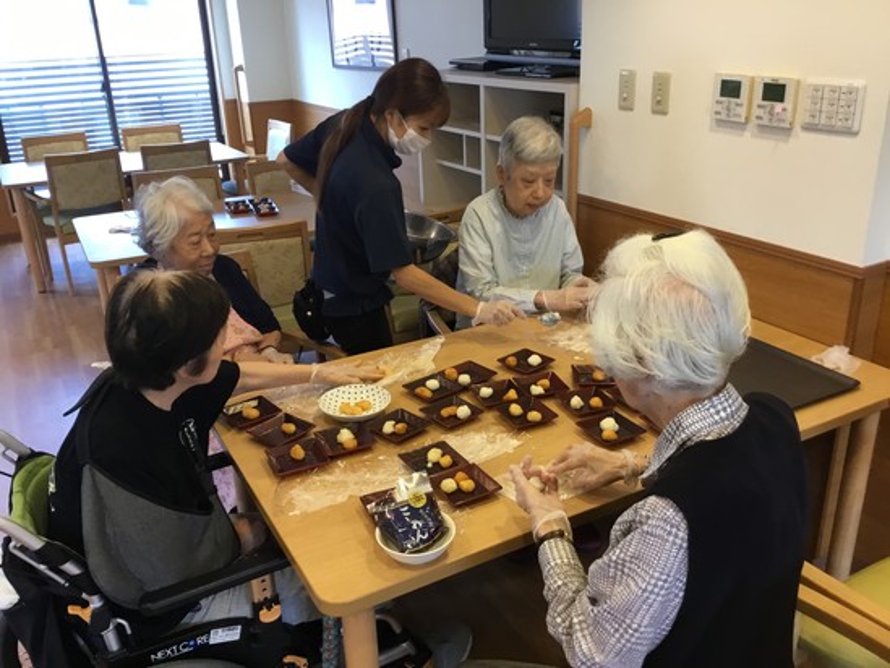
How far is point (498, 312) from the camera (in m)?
2.278
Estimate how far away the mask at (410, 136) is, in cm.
220.0
